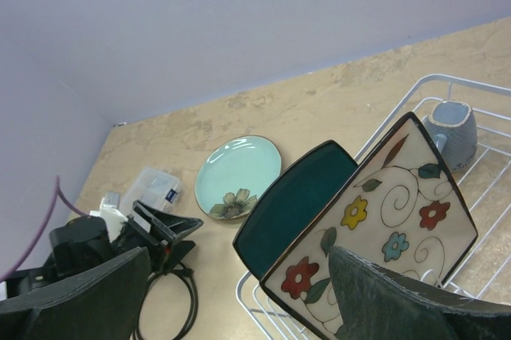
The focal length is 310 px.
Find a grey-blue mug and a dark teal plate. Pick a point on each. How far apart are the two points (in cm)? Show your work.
Grey-blue mug: at (449, 124), depth ≈ 36.9 cm
Dark teal plate: at (303, 189), depth ≈ 35.7 cm
Difference in the image plane ≈ 19.7 cm
Depth difference = 36.9 − 35.7 = 1.2 cm
Distance = √(difference in the image plane² + depth difference²) = √(19.7² + 1.2²) = 19.7 cm
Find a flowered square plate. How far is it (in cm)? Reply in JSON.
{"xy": [395, 216], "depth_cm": 31.5}
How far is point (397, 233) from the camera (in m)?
0.323
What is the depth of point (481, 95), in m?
0.489
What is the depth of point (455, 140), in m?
0.377
